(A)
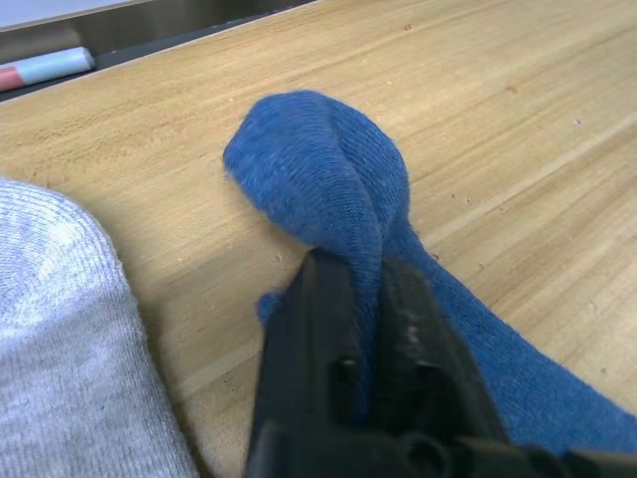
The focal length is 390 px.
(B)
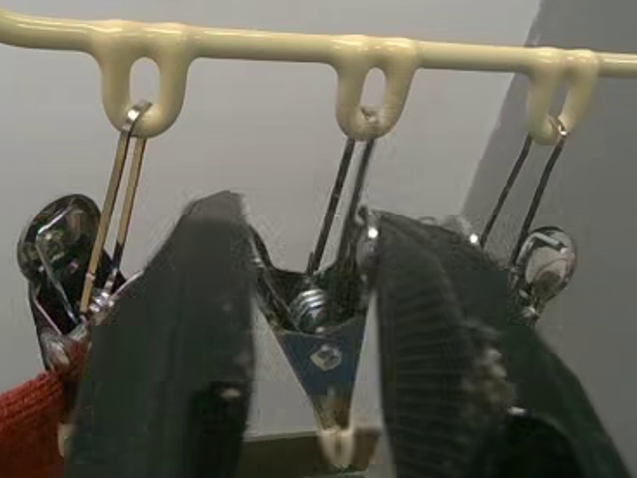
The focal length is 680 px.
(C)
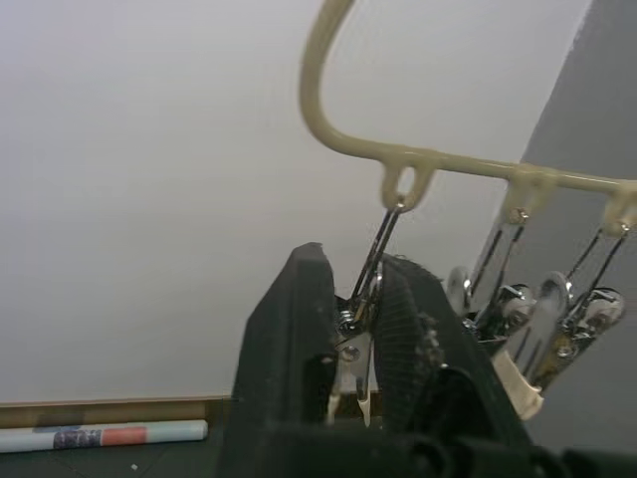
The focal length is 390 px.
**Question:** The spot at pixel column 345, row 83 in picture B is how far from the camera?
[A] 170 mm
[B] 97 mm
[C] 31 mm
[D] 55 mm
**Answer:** A

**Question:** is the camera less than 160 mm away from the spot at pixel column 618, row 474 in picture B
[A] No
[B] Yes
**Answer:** B

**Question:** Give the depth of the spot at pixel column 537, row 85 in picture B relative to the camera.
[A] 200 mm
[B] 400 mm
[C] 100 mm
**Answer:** A

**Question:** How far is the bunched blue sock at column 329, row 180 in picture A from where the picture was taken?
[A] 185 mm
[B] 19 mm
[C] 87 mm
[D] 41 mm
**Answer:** C

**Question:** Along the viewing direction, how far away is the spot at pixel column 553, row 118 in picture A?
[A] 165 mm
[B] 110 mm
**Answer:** A

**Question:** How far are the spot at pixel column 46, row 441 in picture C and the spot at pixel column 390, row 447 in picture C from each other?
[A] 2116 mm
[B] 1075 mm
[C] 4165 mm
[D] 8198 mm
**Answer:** B

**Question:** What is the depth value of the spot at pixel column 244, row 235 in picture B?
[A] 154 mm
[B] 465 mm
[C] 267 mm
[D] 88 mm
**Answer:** D

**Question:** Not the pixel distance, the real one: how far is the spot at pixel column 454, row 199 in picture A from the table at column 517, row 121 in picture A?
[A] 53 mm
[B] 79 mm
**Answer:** A

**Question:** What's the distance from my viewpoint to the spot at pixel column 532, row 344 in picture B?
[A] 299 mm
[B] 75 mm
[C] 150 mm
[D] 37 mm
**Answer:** B

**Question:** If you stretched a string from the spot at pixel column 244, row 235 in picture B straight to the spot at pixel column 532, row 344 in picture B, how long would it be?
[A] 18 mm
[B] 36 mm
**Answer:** B

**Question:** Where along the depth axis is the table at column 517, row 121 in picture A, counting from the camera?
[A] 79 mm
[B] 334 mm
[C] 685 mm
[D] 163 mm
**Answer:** D

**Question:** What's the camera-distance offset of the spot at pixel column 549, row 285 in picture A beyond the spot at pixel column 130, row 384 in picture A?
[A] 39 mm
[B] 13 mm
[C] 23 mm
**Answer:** A

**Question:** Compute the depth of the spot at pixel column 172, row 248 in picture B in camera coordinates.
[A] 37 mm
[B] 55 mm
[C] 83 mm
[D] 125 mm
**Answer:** C

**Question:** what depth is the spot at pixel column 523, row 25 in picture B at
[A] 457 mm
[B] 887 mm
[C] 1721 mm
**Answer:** B

